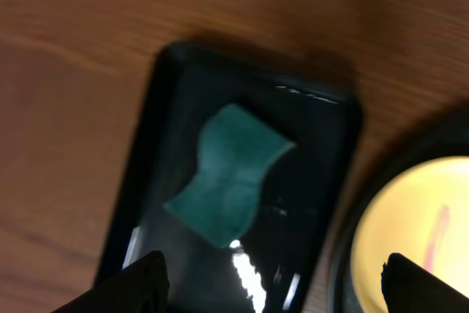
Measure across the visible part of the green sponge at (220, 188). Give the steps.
Physical size ~ 11.5 cm
Edge pixels: (196, 232), (258, 119)
Apparent size = sqrt((258 - 196)**2 + (232 - 119)**2) = 129 px
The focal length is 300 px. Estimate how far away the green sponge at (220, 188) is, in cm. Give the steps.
Distance from the camera = focal length * physical size / apparent size = 300 * 11.5 / 129 = 26.7 cm
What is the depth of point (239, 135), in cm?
26.0
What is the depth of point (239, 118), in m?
0.260
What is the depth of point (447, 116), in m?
0.273
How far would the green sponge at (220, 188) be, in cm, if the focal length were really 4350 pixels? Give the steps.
Distance from the camera = focal length * physical size / apparent size = 4350 * 11.5 / 129 = 387.8 cm
